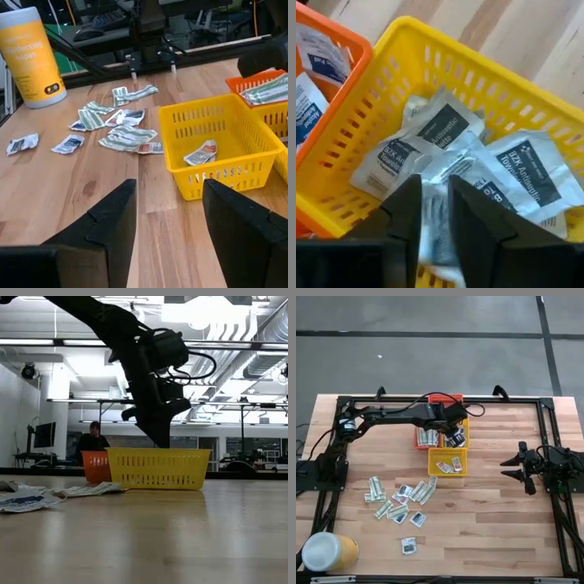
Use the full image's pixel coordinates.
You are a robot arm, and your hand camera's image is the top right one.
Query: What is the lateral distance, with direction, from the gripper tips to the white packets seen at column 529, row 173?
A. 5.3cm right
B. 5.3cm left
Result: A
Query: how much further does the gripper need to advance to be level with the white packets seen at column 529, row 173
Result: 2.8cm.
